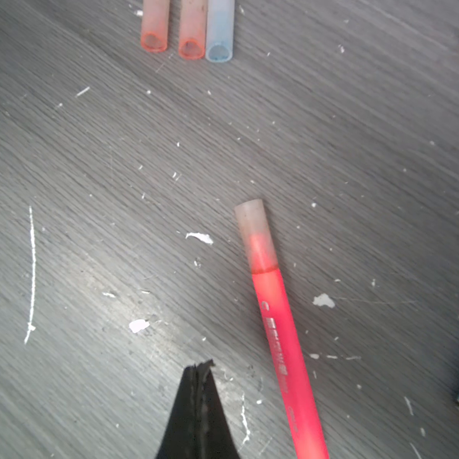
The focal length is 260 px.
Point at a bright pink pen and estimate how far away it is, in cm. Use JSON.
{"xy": [291, 371], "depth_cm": 13.0}
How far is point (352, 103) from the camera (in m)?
0.144
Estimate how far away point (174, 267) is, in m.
0.151
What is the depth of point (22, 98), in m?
0.167
